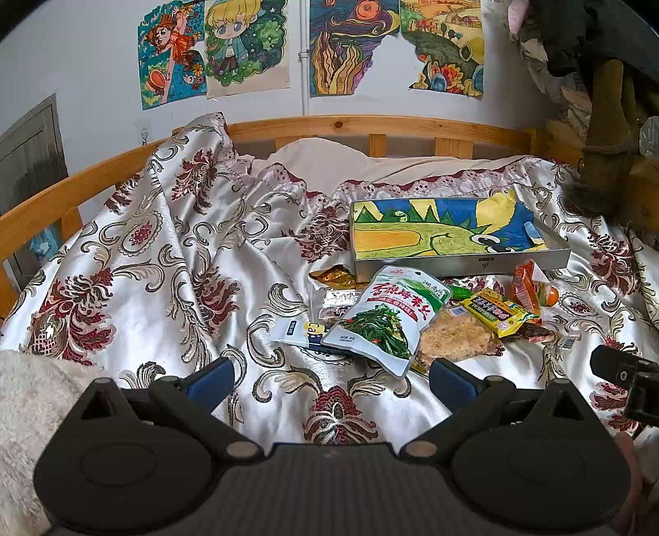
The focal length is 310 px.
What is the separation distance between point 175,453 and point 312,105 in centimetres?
91.9

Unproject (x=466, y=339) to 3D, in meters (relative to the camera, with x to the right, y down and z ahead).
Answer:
(0.147, 0.057, 0.309)

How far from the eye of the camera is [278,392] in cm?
26.6

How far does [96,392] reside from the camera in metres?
0.069

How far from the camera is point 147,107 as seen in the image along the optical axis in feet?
2.454

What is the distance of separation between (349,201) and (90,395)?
649 millimetres

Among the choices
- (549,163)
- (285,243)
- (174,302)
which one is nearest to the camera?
(174,302)

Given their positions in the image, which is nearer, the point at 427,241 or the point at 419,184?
the point at 427,241

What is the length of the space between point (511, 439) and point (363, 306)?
0.272 m

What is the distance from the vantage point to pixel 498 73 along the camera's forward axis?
67.1 centimetres

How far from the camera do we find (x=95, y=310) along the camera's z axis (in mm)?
250

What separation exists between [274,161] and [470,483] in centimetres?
77.9

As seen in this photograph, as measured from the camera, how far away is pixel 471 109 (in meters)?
0.755

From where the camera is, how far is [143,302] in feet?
0.946

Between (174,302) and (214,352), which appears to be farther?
(174,302)

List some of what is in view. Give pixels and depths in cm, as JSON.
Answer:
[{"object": "green pouch", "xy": [389, 316], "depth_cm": 30.1}, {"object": "bedspread", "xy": [164, 264], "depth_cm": 33.4}]

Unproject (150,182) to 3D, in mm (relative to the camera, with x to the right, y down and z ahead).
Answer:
(-302, -174, 421)

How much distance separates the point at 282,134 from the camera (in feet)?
2.534
